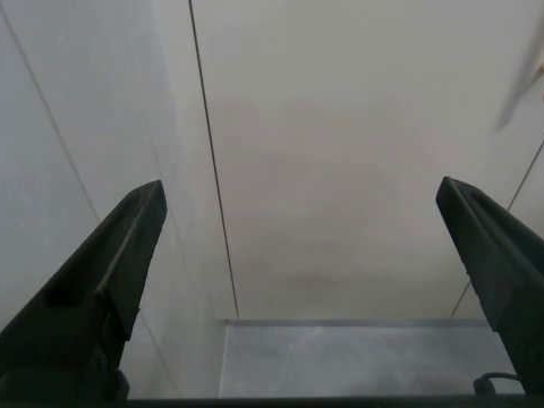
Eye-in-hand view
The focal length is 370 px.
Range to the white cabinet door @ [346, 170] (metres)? about 0.464 metres
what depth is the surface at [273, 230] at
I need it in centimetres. about 54.1 centimetres
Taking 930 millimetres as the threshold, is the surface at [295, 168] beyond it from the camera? no
